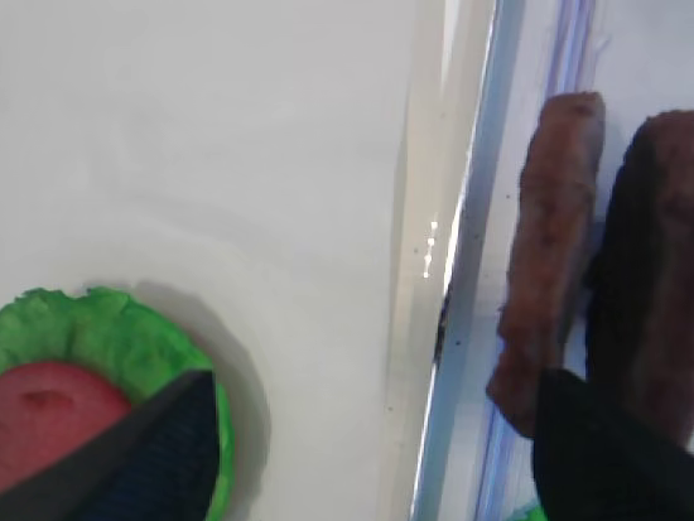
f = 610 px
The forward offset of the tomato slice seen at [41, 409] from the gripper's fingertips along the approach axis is 9 cm.
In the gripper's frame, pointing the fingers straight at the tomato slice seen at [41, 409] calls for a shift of 12 cm to the left and 6 cm down.
